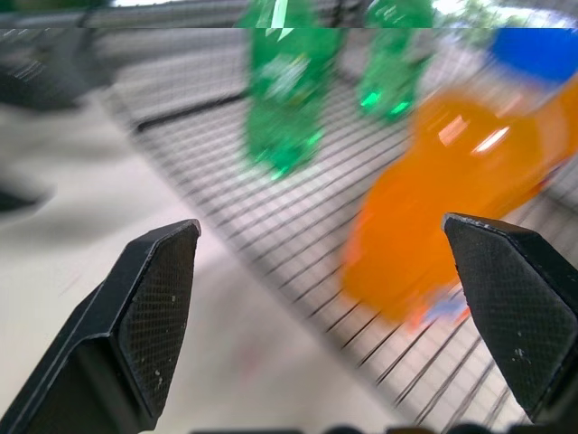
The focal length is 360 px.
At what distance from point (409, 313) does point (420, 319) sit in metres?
0.014

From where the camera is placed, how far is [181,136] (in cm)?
31.6

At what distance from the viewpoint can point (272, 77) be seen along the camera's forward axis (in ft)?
0.742

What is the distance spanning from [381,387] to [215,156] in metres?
0.215

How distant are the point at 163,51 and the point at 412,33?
25.2 cm

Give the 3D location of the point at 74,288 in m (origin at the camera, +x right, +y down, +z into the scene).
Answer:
(-0.118, 0.041, 0.198)

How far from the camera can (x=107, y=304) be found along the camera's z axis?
0.201 ft

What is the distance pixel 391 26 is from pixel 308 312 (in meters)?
0.256

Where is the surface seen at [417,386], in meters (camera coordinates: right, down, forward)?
(0.072, 0.093, 0.191)

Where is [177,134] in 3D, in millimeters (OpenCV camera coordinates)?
(-95, -72, 317)

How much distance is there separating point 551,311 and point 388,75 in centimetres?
30.4

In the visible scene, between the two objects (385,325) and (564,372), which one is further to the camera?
(385,325)

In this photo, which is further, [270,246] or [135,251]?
[270,246]

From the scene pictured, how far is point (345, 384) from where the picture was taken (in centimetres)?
18.6

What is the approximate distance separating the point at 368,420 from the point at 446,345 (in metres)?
0.069

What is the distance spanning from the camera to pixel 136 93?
352 millimetres

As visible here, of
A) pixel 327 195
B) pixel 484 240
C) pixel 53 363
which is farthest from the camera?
pixel 327 195

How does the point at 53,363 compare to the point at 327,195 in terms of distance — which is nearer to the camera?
the point at 53,363

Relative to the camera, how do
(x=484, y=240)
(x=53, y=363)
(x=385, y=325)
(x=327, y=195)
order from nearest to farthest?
(x=53, y=363) → (x=484, y=240) → (x=385, y=325) → (x=327, y=195)

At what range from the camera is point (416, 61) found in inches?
13.29

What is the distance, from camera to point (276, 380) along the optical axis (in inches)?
7.13

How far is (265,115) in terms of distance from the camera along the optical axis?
0.810 ft

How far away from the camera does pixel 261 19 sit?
0.218 m
